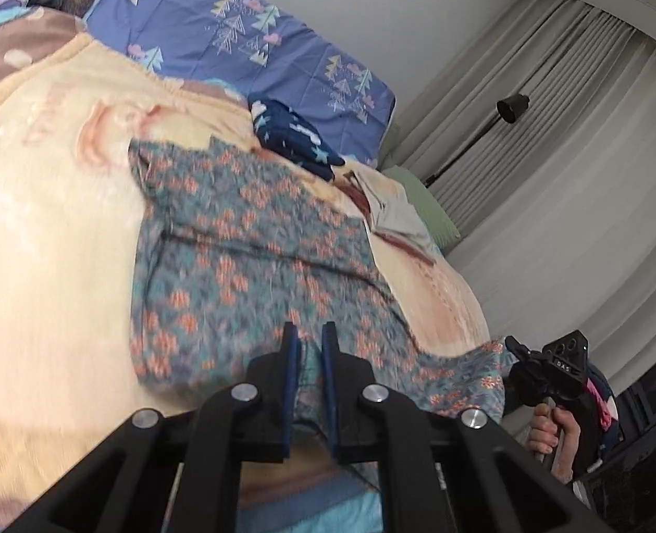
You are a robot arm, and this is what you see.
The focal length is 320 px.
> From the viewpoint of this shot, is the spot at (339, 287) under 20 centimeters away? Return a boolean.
false
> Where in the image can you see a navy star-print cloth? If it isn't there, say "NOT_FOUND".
(292, 137)
